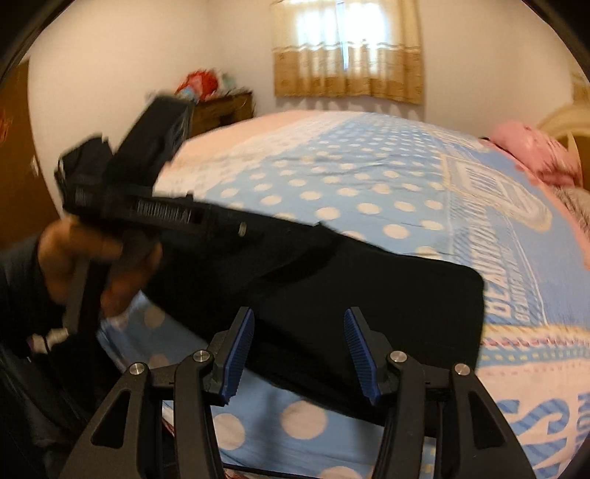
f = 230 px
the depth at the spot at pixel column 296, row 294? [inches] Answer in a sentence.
Seen from the camera, the spot at pixel column 296, row 294 lies at a depth of 6.9 in.
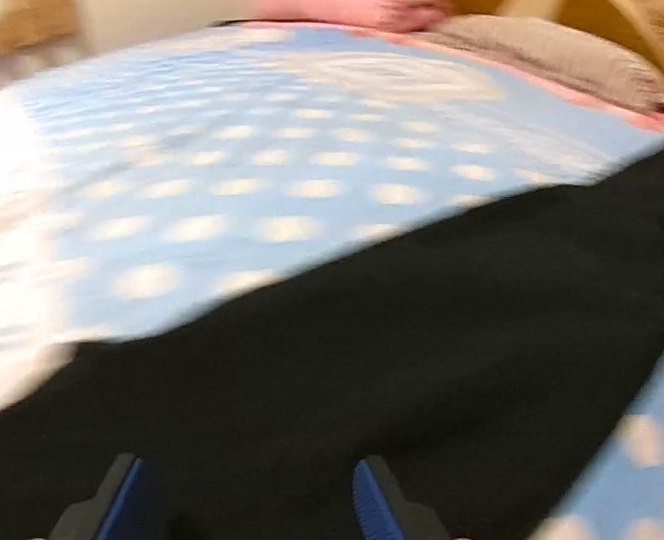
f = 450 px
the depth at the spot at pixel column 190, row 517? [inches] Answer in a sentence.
Seen from the camera, the spot at pixel column 190, row 517 lies at a depth of 4.9 in.
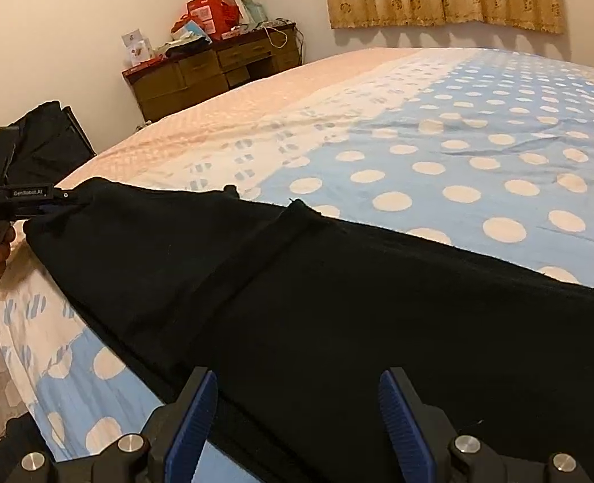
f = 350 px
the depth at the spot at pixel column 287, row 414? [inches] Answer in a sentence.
Seen from the camera, the spot at pixel column 287, row 414 lies at a depth of 5.2 in.
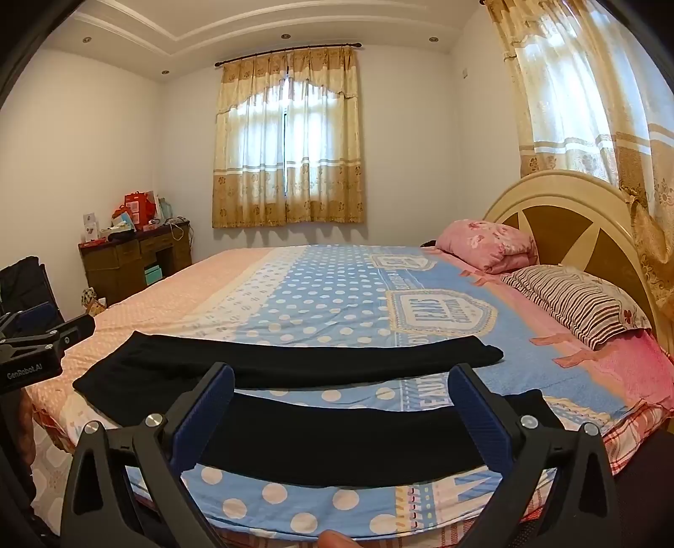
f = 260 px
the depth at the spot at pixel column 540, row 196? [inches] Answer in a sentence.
Seen from the camera, the spot at pixel column 540, row 196 lies at a depth of 39.3 in.
